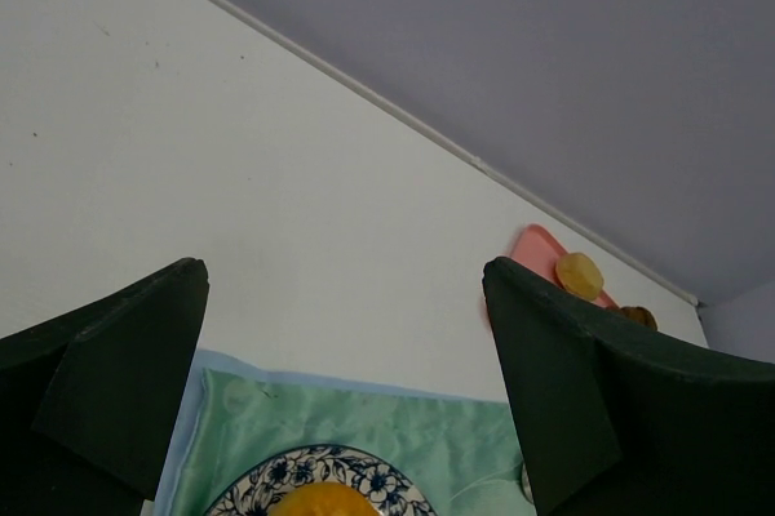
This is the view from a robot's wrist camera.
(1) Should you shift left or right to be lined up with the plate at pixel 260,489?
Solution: Left.
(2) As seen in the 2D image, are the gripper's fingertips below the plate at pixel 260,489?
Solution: No.
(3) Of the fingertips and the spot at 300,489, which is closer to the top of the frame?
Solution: The fingertips.
